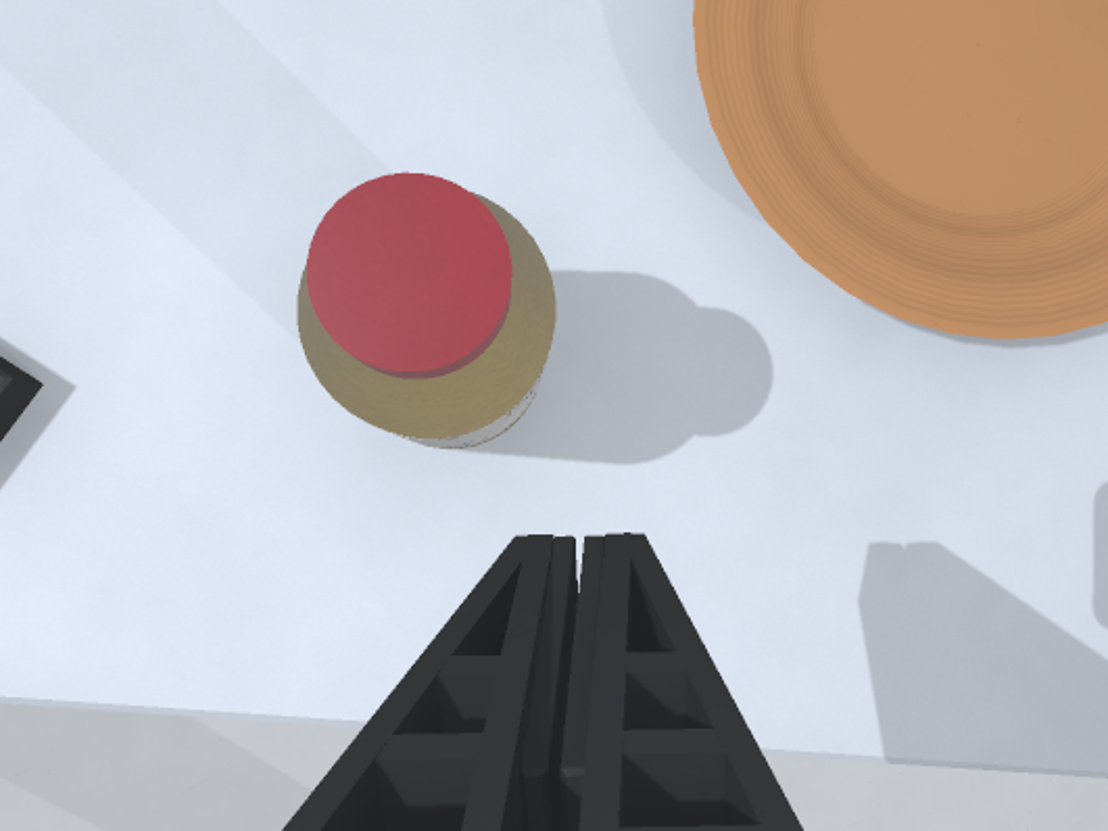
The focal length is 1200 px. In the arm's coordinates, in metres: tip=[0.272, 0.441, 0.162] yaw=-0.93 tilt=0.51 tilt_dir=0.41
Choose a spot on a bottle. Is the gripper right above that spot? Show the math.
Bottle: pixel (426, 310)
Spot straight below the gripper: (544, 530)
Offset right in the picture: about -0.021 m
Offset up in the picture: about 0.038 m
Picture right, in the arm's axes = (cos(yaw), sin(yaw)) = (cos(-0.93), sin(-0.93)) = (0.598, -0.802)
Picture up, in the arm's axes = (-sin(yaw), cos(yaw)) = (0.802, 0.598)
Move = offset right * picture right + offset up * picture up = -0.021 * (0.598, -0.802) + 0.038 * (0.802, 0.598) = (0.018, 0.040) m
Target = tip + move = (0.272, 0.441) + (0.018, 0.040) = (0.290, 0.481) m
Distance to move = sqrt(0.018^2 + 0.040^2) = 0.044 m
Lined up (within 0.02 m)? 0.044 >= 0.02, so no
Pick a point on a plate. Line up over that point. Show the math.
Plate: pixel (988, 74)
Spot straight below the gripper: (544, 530)
Offset right in the picture: about 0.121 m
Offset up in the picture: about 0.121 m
Picture right, in the arm's axes = (cos(yaw), sin(yaw)) = (cos(-0.93), sin(-0.93)) = (0.598, -0.802)
Picture up, in the arm's axes = (-sin(yaw), cos(yaw)) = (0.802, 0.598)
Move = offset right * picture right + offset up * picture up = 0.121 * (0.598, -0.802) + 0.121 * (0.802, 0.598) = (0.169, -0.025) m
Target = tip + move = (0.272, 0.441) + (0.169, -0.025) = (0.441, 0.416) m
Distance to move = sqrt(0.169^2 + (-0.025)^2) = 0.171 m
Lined up to begin with (within 0.02 m)? 0.171 >= 0.02, so no
